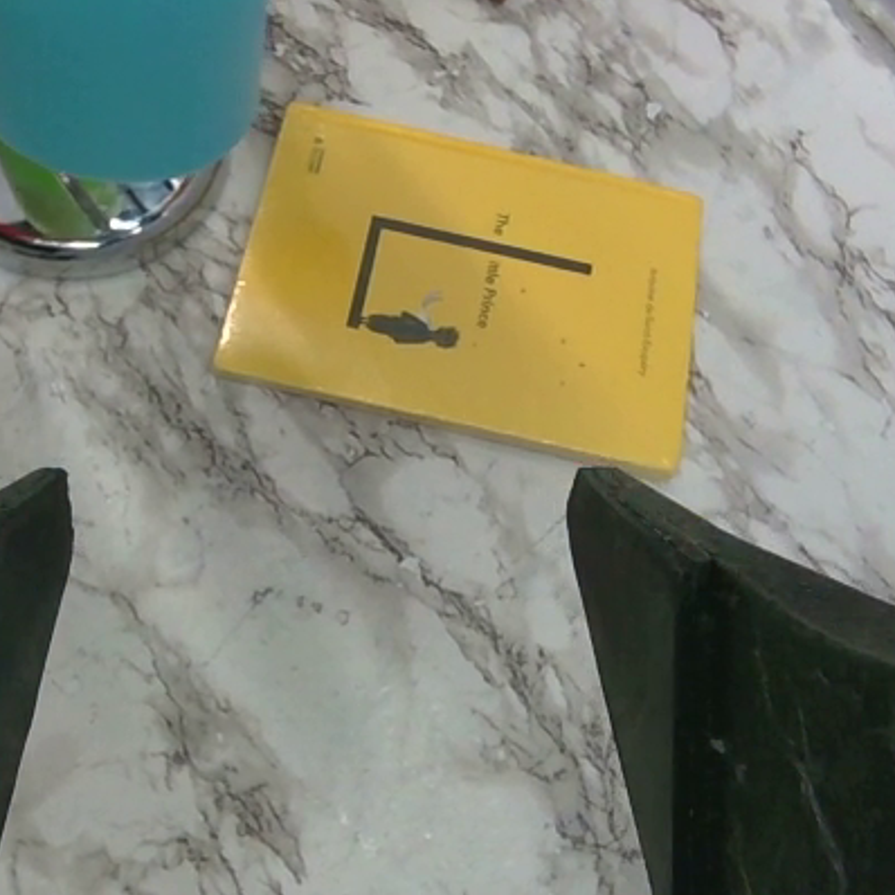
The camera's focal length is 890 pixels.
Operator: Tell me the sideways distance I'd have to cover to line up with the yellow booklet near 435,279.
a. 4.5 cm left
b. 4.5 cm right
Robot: b
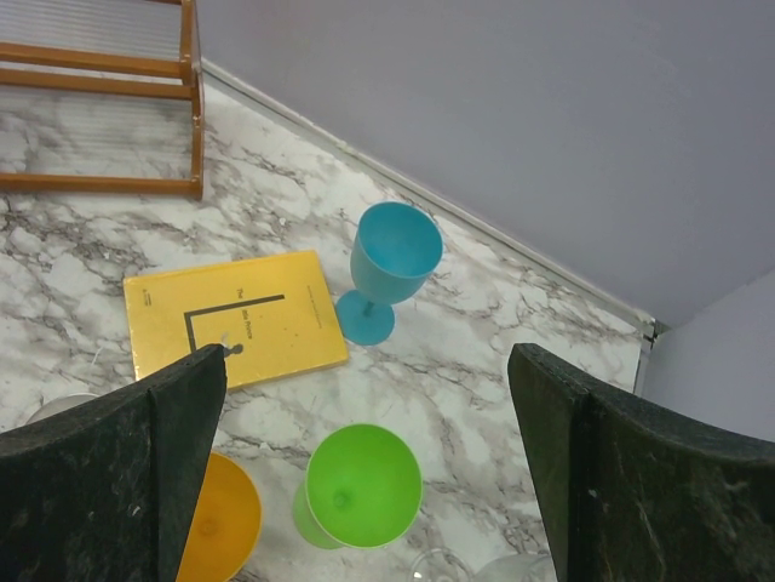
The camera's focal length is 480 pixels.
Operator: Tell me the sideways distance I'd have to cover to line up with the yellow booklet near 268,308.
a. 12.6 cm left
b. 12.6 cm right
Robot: a
